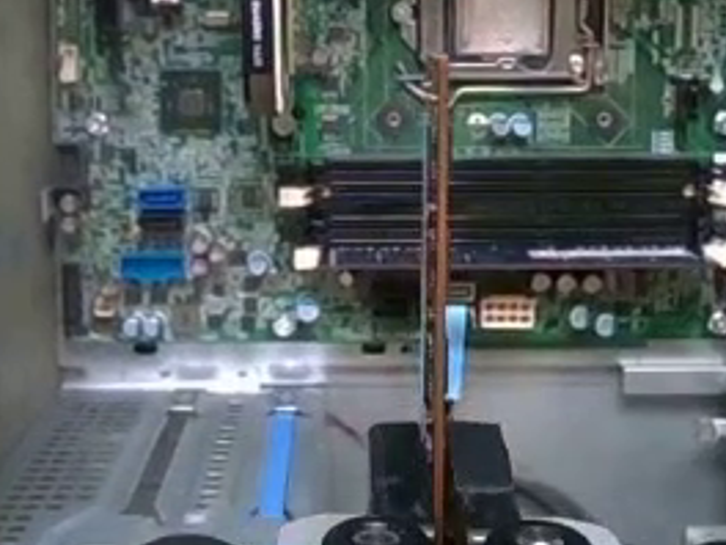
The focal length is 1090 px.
can see the CPU socket: yes
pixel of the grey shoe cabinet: not in view
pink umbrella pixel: not in view
